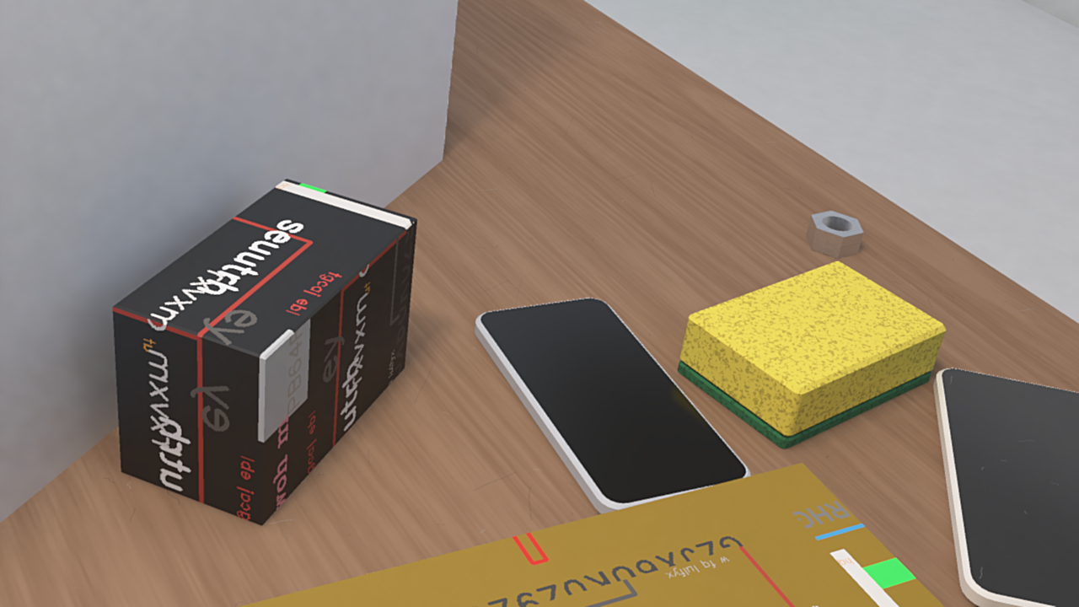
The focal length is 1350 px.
Find the real distance, not the image one, between the phone near (605, 403) and the nut near (834, 234). (in m) Number only. 0.209
Does the phone near (605, 403) or the nut near (834, 234) sit farther from the camera? nut
I'm trying to figure out if the point at (690, 555) or the sponge near (809, 351) is closer to the camera. Which? point at (690, 555)
